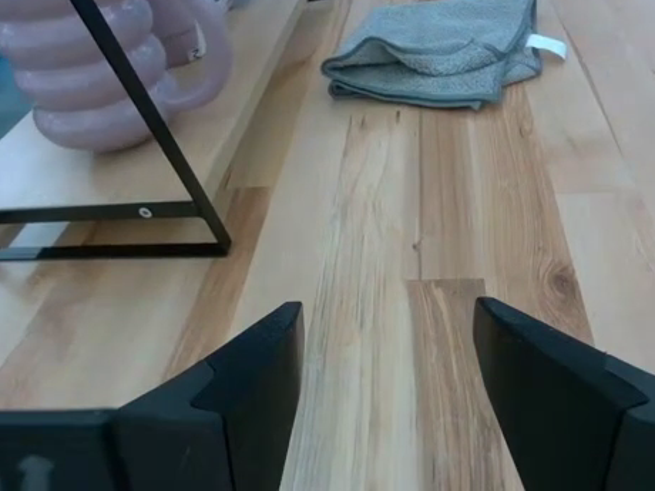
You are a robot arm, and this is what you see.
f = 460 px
> With respect to the gripper, is the lavender mug located at (87, 118) located on the left or on the right? Reply in plain English.
Left, as far as I can tell.
> remaining TCP advance to the grey cloth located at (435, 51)? Reply in plain English.
About 0.297 meters along the axis.
> How much reach is still needed along the approach axis to get level with the lavender mug located at (87, 118)? Reply in plain English.
Around 0.177 meters forward.
> Q: in the gripper frame, how should the end effector translate to align with the grey cloth? Reply in plain English.
0.061 meters to the right and 0.071 meters up in the end effector's frame.
